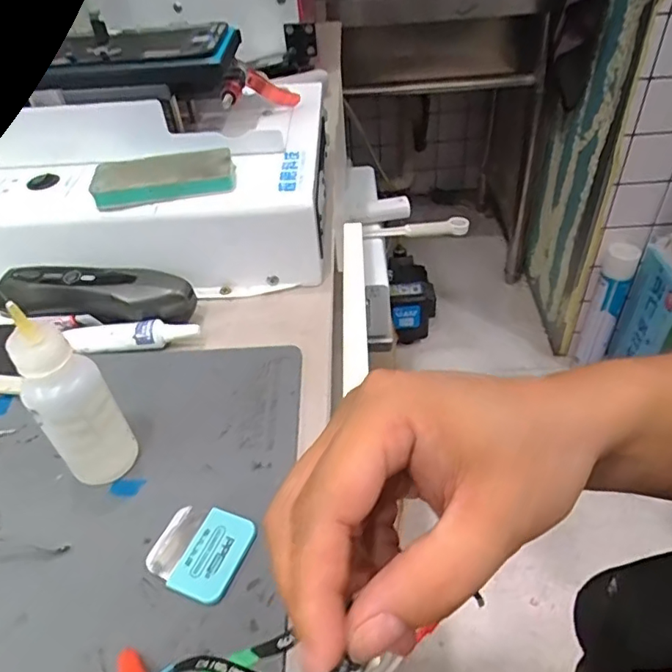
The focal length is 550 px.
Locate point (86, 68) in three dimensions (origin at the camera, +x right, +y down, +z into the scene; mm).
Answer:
(-170, -183, 376)

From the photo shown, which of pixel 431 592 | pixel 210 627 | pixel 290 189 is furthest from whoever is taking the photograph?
pixel 290 189

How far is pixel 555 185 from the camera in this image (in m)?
1.442

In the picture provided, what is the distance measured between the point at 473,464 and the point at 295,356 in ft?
0.656

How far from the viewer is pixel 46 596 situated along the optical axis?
0.244 metres

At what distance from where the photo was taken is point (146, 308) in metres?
0.360

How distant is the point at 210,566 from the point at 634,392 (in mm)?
192

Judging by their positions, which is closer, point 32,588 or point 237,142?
point 32,588

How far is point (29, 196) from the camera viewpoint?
0.388m

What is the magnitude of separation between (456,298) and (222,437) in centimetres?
141.6

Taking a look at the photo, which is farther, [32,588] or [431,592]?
[32,588]

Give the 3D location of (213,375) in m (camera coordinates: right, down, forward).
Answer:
(-0.075, 0.024, 0.336)

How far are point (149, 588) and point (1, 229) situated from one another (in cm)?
26.3

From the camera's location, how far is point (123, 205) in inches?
14.22

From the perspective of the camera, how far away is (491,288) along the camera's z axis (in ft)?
5.425

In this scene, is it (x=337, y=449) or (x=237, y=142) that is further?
(x=237, y=142)

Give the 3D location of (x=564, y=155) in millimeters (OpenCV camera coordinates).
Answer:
(566, -448, 1362)

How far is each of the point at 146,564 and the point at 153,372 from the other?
0.121 meters

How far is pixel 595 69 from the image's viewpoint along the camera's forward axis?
1.217m

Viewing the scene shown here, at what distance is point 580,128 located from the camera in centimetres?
123.8

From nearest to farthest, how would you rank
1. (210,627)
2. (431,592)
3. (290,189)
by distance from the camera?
1. (431,592)
2. (210,627)
3. (290,189)

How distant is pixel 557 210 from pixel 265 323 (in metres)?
1.293

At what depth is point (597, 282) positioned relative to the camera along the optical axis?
4.040 ft
